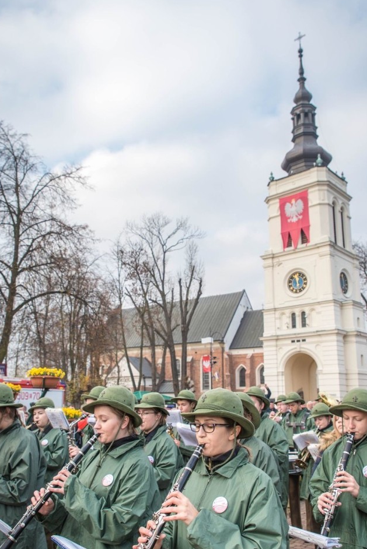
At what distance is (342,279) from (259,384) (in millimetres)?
13265

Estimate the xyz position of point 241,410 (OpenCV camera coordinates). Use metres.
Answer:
(0.34, 0.79, 2.74)

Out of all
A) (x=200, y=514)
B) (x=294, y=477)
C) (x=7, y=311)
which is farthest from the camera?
(x=7, y=311)

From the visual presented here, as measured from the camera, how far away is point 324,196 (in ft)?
141

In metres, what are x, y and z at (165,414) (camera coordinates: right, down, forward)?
(-0.22, 1.71, 5.74)

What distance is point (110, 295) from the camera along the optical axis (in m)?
22.1

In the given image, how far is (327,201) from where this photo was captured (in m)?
43.1

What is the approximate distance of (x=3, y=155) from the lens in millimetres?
18642

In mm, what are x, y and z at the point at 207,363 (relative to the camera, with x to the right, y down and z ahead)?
(1854, 6955, 36749)

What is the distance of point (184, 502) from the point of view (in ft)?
7.58

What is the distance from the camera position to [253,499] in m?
2.42

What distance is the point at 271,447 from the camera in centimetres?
578

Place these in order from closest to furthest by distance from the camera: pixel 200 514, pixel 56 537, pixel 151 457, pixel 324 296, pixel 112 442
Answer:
pixel 200 514
pixel 56 537
pixel 112 442
pixel 151 457
pixel 324 296

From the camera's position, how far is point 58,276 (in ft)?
61.0

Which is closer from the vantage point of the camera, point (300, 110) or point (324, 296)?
point (324, 296)

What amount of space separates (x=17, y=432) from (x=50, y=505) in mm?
976

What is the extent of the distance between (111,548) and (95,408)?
3.12ft

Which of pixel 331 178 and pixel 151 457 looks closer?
pixel 151 457

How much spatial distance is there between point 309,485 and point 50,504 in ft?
6.86

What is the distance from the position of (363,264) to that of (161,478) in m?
38.4

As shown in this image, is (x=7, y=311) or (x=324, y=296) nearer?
(x=7, y=311)

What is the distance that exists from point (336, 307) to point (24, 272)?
29.4m

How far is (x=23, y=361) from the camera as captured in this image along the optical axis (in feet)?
73.1
